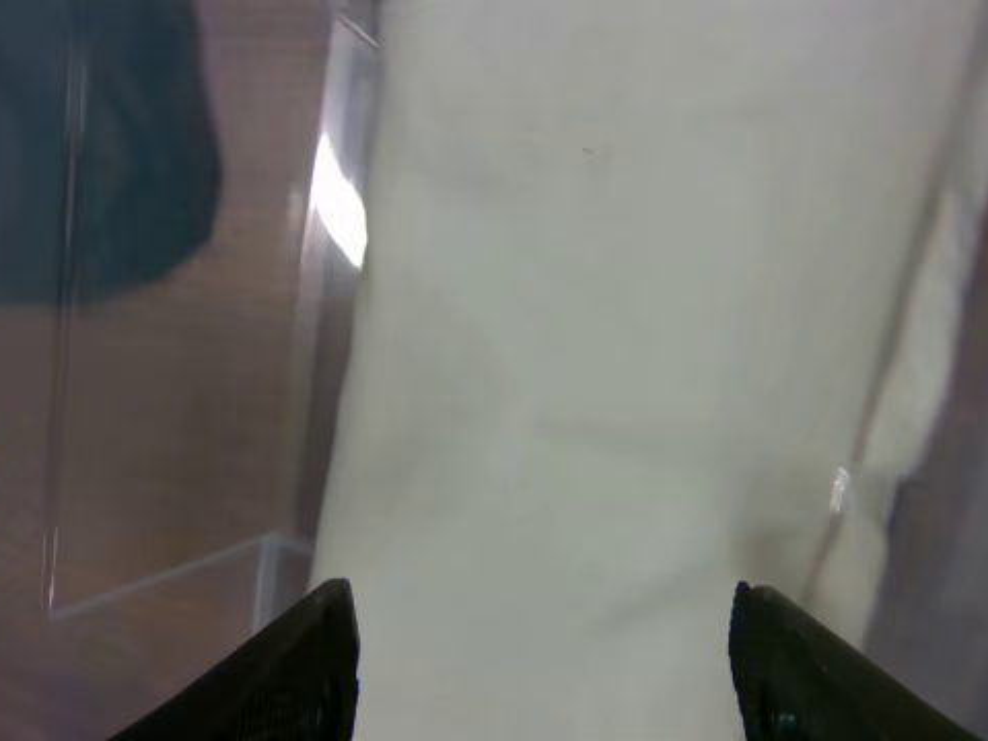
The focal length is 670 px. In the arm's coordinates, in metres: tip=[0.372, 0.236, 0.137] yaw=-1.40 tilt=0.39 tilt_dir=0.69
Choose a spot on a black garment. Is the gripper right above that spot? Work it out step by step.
Black garment: at (60, 124)
Going straight down, the gripper lands at: (646, 431)
Error right in the image ≈ -0.249 m
Error up in the image ≈ 0.120 m
Image right, in the arm's axes = (cos(yaw), sin(yaw)) = (cos(-1.40), sin(-1.40)) = (0.170, -0.985)
Image up, in the arm's axes = (-sin(yaw), cos(yaw)) = (0.985, 0.170)
Move = error right × image right + error up × image up = -0.249 × (0.170, -0.985) + 0.120 × (0.985, 0.170) = (0.076, 0.266) m
Target = tip + move = (0.372, 0.236) + (0.076, 0.266) = (0.448, 0.502) m
Distance to move = √(0.076² + 0.266²) = 0.277 m
Lined up (within 0.02 m)? 0.277 ≥ 0.02, so no
